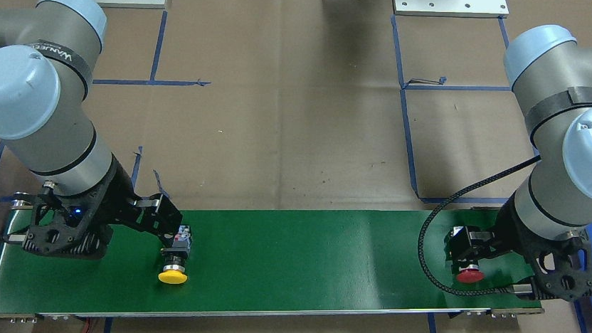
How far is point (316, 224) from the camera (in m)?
0.764
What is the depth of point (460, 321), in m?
0.767
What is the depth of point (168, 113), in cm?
93.6
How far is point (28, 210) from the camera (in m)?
0.752
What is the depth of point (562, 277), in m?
0.516
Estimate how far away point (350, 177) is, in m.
0.883
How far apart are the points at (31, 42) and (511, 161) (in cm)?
77.5
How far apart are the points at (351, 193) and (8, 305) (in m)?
0.536
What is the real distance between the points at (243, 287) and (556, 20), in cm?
87.6
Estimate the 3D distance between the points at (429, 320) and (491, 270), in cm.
12.4
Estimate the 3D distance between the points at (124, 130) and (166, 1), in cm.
31.4
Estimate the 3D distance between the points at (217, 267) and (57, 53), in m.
0.384
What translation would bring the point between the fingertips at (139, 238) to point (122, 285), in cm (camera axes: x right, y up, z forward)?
-3.5, -7.3, 2.6
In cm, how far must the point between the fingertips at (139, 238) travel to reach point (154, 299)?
9.2
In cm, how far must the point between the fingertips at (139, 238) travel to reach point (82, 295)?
11.8
